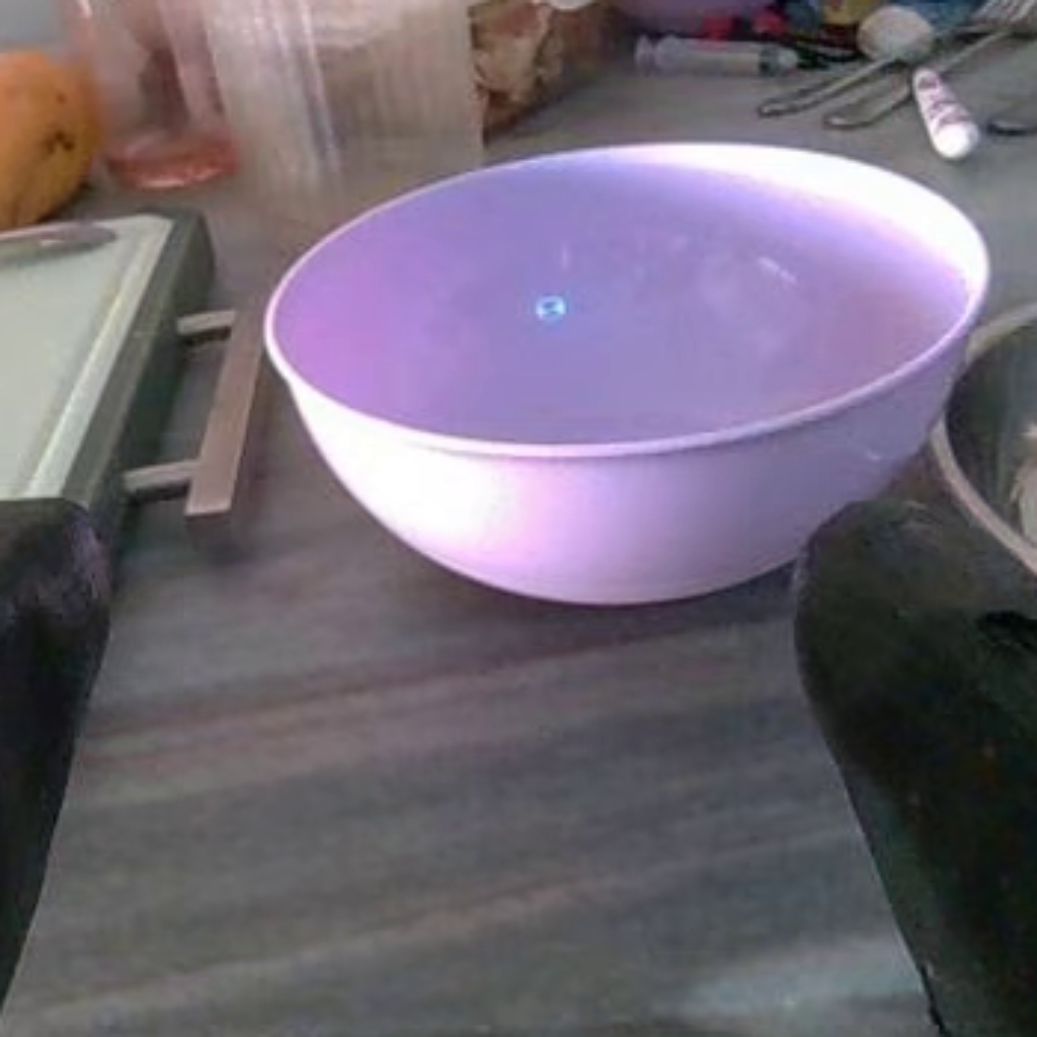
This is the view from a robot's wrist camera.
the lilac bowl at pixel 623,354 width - 4.5 inches
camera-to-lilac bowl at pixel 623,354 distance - 11.2 inches
